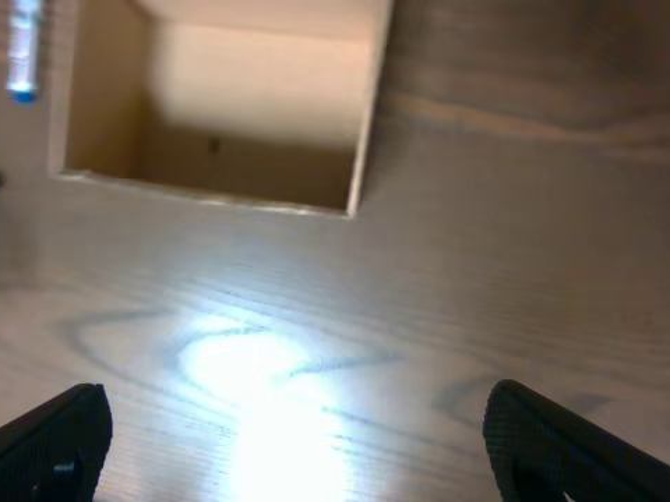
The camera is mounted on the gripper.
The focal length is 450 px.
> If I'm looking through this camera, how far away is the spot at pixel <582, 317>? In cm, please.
About 36.3 cm from the camera.
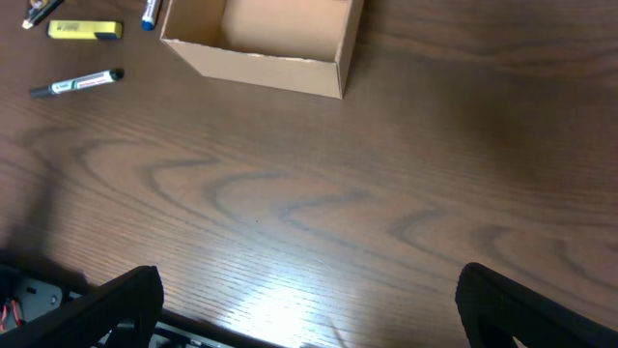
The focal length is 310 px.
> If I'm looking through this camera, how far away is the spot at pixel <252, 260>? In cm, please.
About 38.5 cm from the camera.
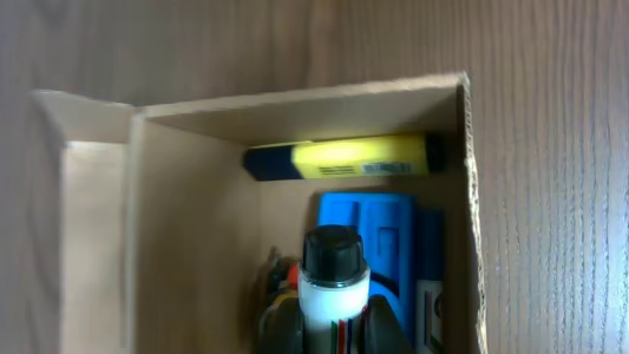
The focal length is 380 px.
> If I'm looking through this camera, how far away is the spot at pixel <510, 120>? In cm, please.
About 20.4 cm from the camera.
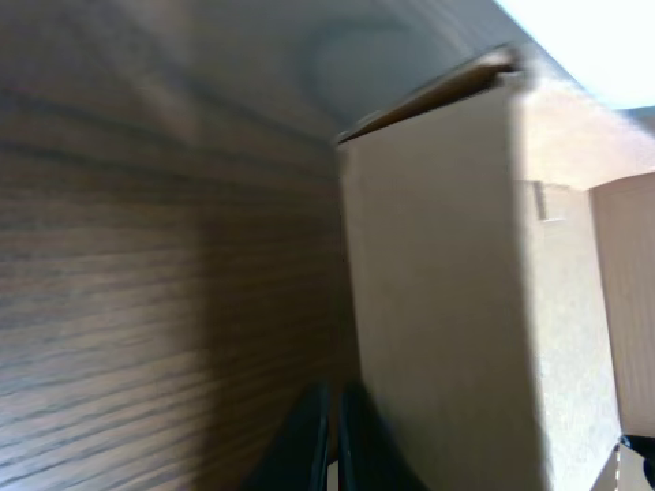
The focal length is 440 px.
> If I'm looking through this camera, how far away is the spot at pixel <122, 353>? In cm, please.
About 13.8 cm from the camera.
